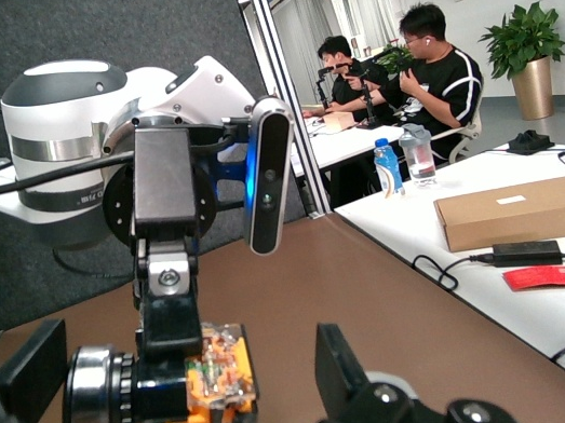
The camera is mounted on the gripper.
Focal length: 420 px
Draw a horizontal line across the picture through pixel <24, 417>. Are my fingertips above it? yes
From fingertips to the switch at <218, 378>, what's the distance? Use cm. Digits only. 2
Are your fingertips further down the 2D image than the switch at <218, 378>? no
